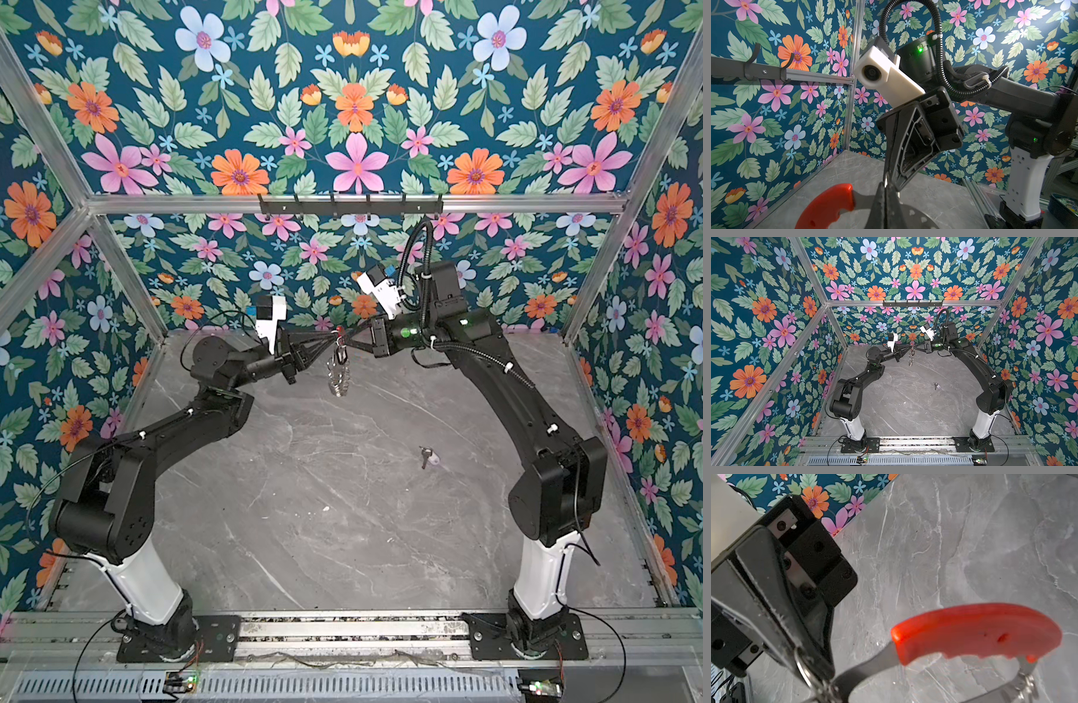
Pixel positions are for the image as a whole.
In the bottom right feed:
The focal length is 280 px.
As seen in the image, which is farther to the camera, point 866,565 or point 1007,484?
point 866,565

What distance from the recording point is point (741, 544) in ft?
0.452

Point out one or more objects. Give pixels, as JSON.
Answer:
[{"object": "small ring", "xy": [804, 667]}]

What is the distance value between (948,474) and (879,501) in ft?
0.530

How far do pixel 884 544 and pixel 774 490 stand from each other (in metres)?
0.296

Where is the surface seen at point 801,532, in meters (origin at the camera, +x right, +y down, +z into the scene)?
(-0.058, -0.033, 0.166)

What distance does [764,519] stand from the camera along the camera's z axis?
0.162 meters

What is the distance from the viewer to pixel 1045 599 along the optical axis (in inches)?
16.90

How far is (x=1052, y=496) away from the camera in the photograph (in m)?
0.490

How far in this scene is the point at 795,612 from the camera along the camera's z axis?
0.367ft

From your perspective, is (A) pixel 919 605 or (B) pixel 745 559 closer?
(B) pixel 745 559

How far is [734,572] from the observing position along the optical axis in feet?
0.428

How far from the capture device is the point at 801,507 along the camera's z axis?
16.6 cm

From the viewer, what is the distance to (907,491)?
64.9cm

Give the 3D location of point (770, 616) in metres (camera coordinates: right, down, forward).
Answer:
(-0.052, 0.011, 0.111)

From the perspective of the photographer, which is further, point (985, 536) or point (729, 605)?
point (985, 536)

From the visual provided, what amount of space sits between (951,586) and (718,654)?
0.395 metres
